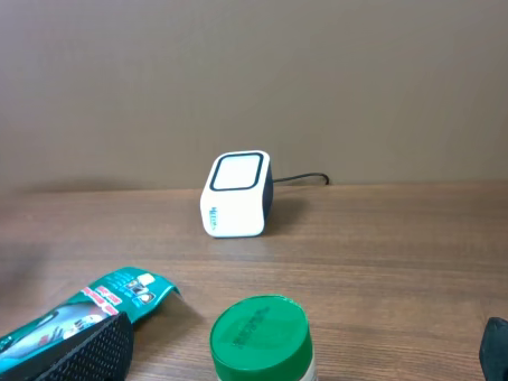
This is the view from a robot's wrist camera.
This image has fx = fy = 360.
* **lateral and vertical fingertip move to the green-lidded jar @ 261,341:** Left 3 cm and down 10 cm.
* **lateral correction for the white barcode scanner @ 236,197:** Left.
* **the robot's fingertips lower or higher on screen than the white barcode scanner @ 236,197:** Lower.
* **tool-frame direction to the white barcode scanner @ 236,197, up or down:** Down.
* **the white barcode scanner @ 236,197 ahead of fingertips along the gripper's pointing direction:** 38 cm.
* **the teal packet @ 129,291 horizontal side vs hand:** Left.
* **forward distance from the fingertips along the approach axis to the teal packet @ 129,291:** 22 cm.
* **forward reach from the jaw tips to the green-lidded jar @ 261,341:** 10 cm.
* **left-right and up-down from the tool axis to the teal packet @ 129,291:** Left 18 cm and down 17 cm.
